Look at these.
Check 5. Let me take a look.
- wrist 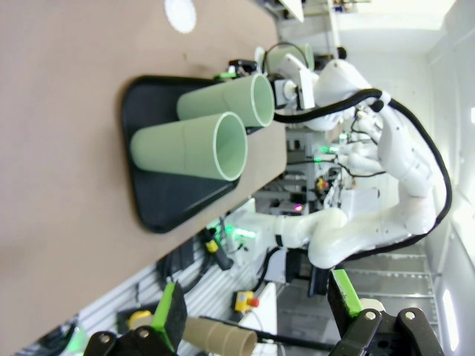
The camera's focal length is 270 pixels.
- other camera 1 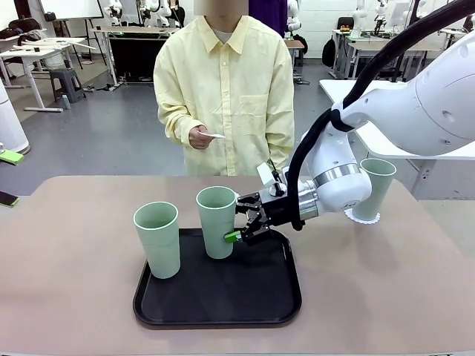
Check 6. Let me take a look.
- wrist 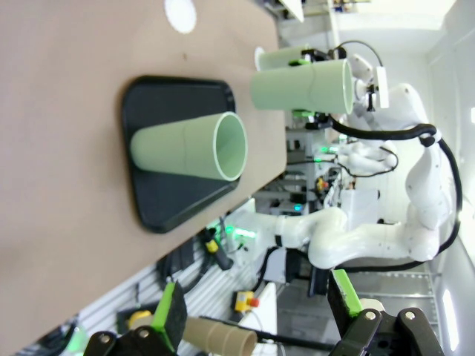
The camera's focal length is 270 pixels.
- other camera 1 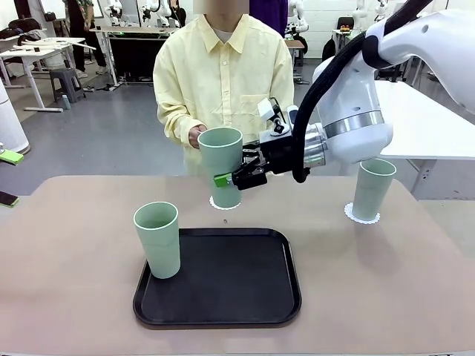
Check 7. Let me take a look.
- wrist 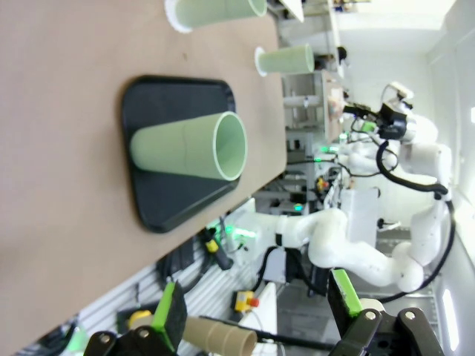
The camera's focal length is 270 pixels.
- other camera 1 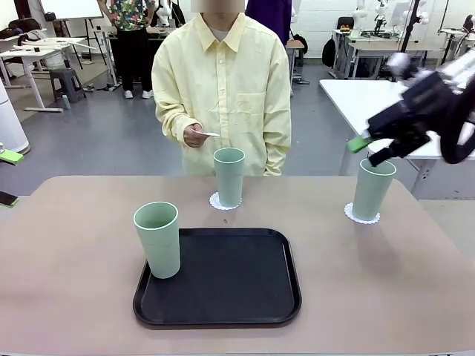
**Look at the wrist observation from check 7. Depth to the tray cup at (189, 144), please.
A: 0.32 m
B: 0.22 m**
A

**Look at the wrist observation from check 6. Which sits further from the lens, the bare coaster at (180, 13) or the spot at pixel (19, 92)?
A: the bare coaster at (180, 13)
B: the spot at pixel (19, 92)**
A

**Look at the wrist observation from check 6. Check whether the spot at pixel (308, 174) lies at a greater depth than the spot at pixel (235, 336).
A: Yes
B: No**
A

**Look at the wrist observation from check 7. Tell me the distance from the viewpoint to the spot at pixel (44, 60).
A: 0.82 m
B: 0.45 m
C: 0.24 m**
C

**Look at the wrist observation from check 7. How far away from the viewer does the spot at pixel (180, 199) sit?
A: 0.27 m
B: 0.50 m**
B

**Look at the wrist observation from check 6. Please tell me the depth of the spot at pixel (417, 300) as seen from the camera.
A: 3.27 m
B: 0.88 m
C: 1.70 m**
A

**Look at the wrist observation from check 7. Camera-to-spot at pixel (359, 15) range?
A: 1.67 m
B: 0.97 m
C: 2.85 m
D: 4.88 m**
C

